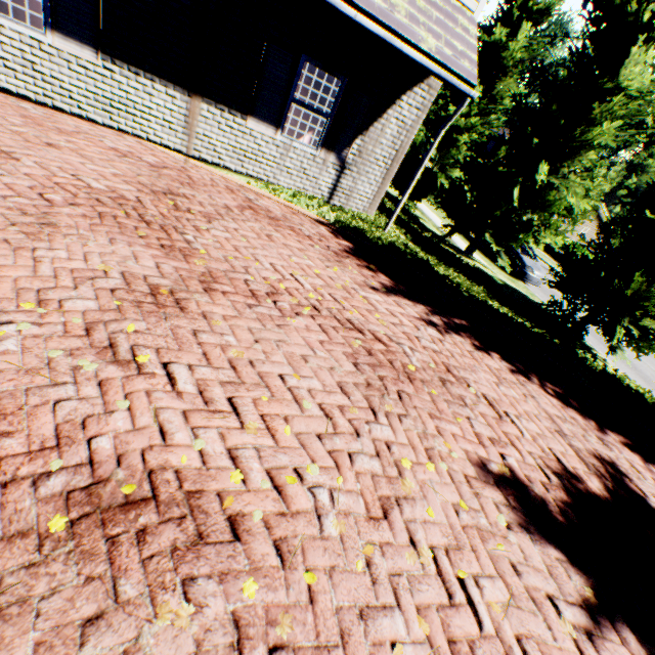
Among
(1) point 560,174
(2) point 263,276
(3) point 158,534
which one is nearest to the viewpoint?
(3) point 158,534

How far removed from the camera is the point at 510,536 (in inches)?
115

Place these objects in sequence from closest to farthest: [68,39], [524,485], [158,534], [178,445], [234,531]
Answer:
[158,534] → [234,531] → [178,445] → [524,485] → [68,39]

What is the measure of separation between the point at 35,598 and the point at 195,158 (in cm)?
786

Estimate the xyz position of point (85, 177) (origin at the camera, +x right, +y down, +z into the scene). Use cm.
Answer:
(-355, -220, 481)

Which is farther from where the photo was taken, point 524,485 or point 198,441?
point 524,485

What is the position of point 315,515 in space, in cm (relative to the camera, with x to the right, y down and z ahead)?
(-8, 134, 234)

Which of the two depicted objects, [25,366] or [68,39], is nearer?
[25,366]

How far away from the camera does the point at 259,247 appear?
517 cm

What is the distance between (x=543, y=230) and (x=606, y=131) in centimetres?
316

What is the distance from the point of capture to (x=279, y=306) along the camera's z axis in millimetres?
4156

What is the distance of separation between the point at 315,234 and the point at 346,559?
5434 millimetres

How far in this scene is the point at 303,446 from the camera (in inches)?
107

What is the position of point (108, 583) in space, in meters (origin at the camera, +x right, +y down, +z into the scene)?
(-1.13, 1.33, 1.69)

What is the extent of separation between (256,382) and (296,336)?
91cm

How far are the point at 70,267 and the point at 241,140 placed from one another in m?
5.22

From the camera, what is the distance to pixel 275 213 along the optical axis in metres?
6.52

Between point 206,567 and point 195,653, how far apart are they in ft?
1.17

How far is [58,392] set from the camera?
2.35 meters

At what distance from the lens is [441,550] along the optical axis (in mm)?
2555

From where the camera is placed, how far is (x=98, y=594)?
1.65 metres

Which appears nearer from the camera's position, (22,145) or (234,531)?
(234,531)

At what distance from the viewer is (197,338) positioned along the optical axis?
3.22m
